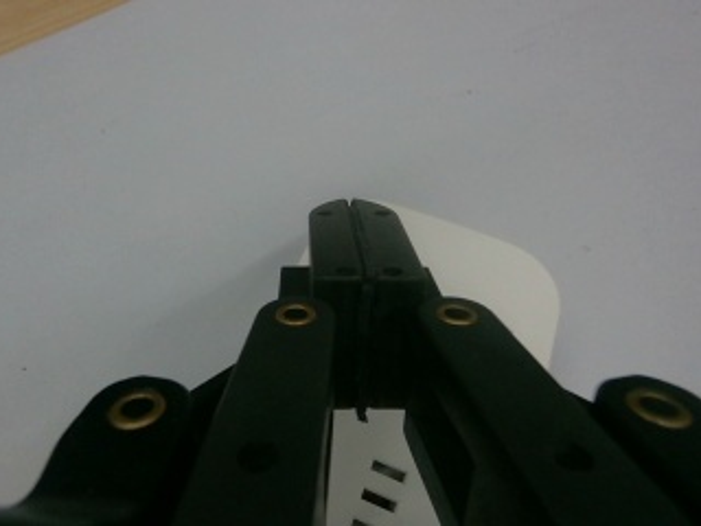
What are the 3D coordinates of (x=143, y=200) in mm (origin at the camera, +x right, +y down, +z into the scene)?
(-79, -24, 176)

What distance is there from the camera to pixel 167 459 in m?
0.052

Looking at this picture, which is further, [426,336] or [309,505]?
[426,336]

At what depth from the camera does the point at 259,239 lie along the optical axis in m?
0.170

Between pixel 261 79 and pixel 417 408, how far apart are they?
174 mm

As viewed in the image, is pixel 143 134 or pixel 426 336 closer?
pixel 426 336

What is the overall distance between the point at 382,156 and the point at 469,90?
53mm

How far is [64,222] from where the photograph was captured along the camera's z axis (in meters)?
0.171

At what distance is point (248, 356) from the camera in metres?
0.066

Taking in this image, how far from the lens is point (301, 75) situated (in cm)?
21.1

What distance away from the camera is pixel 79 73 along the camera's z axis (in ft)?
0.681

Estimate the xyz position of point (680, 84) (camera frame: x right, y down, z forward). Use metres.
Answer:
(0.140, -0.077, 0.213)

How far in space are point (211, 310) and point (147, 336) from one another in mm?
22

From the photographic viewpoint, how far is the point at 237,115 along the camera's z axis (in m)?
0.200

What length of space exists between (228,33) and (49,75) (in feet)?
0.278

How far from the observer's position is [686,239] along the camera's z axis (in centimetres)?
17.9

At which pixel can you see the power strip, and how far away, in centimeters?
(496, 277), 13.5 centimeters

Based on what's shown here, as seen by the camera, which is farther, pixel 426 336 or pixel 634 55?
pixel 634 55
